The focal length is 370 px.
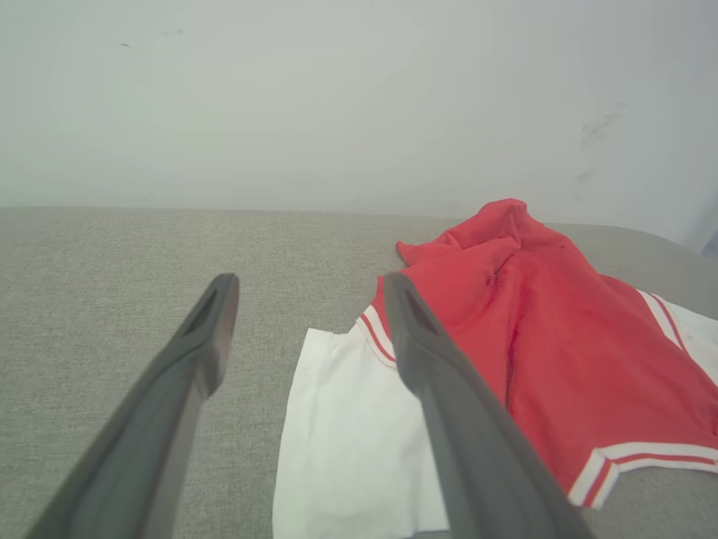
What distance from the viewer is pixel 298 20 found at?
49.5 cm

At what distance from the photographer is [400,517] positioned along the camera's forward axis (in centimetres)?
18.6

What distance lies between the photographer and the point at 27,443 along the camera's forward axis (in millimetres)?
170

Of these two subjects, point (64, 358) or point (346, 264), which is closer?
point (64, 358)

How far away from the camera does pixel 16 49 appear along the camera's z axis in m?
0.422

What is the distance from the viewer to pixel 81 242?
31.8cm

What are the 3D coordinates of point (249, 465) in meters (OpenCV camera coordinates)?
(-0.058, 0.103, 0.188)

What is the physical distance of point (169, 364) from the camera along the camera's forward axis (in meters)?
0.070

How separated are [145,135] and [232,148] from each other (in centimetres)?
13.3

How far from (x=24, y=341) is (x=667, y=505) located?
409mm

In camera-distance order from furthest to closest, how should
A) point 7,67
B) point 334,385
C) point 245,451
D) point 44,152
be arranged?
point 44,152, point 7,67, point 334,385, point 245,451

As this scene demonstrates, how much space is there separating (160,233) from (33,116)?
1.147ft

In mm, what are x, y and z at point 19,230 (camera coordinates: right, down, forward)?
(-339, -38, 324)

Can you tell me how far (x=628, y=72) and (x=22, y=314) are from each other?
930 millimetres

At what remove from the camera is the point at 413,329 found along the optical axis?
0.276 ft

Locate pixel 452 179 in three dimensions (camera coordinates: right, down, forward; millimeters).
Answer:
(175, -172, 706)

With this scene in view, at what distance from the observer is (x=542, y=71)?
630 mm

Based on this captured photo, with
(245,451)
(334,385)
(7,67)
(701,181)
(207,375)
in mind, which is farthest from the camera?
(701,181)

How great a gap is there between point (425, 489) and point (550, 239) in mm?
271

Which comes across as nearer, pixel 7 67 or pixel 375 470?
pixel 375 470

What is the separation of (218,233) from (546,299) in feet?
1.031

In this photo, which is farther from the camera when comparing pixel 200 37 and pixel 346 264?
pixel 200 37

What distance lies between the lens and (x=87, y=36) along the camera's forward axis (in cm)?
43.8
